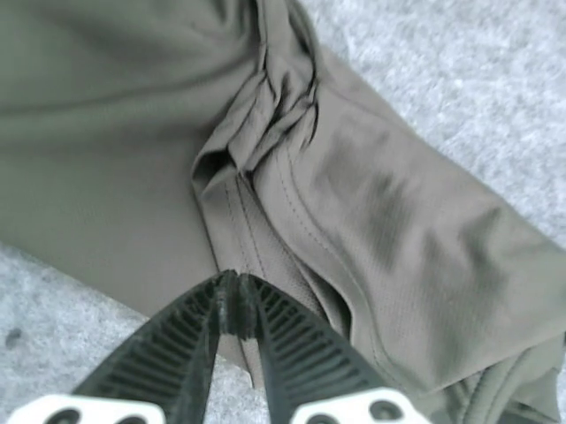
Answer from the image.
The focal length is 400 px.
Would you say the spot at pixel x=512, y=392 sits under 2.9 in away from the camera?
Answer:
no
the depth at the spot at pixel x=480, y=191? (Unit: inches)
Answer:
roughly 6.3 in
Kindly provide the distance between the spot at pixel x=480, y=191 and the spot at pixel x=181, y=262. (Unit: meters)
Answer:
roughly 0.122 m
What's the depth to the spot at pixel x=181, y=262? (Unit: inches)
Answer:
roughly 6.3 in
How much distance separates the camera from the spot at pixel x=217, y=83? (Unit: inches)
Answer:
roughly 6.6 in
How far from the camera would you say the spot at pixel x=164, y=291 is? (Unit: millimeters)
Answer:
roughly 160 mm
